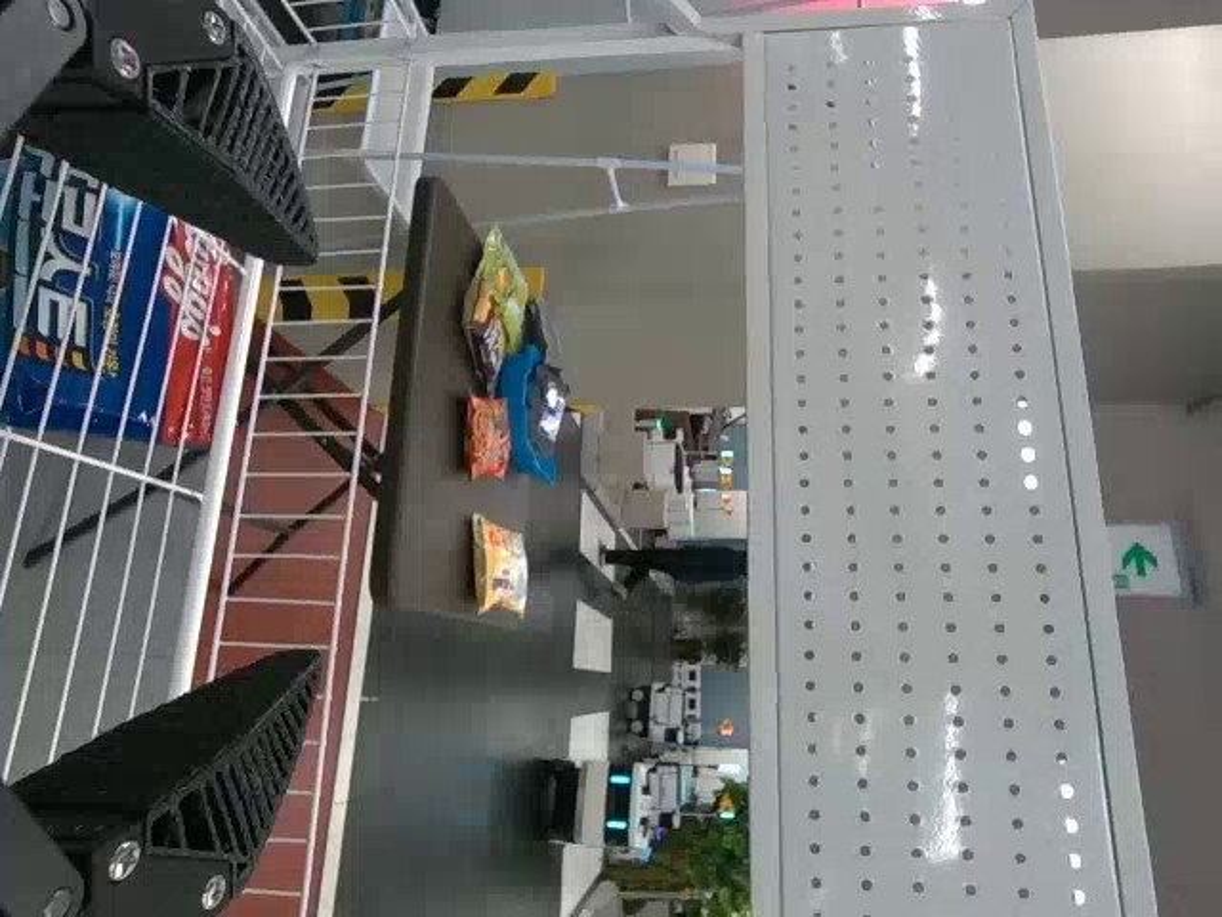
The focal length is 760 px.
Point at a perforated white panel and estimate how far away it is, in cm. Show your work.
Location: (915, 480)
Edge pixels: (748, 472), (1097, 455)
Apparent span = √((1097 − 748)² + (472 − 455)²) = 349 px
Physical span ≈ 19.3 cm
Distance = focal length × physical span / apparent span = 760 × 19.3 / 349 = 42.0 cm
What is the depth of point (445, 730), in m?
3.39
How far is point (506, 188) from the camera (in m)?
1.96
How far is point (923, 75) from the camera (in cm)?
49.5
